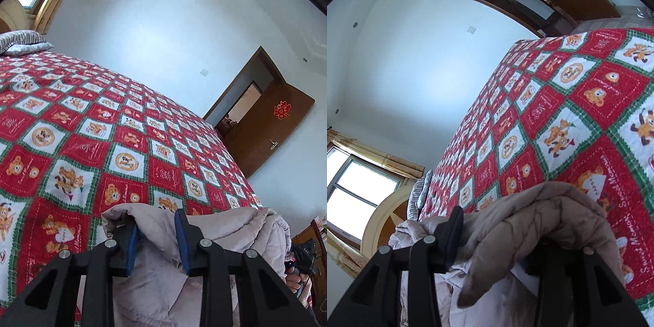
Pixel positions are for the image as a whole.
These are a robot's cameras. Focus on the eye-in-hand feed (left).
Need depth of the spot at x=262, y=189 from the camera. Reply in plain English. -> I'd say 1876 millimetres.
Estimate the distance from the camera to the pale pinkish-grey padded jacket near x=230, y=226. Reply in plain English. -> Close to 141 millimetres.
Which one is more distant from the lens: the brown door near x=268, y=131 or the spot at x=58, y=156? Reply in plain English. -> It would be the brown door near x=268, y=131.
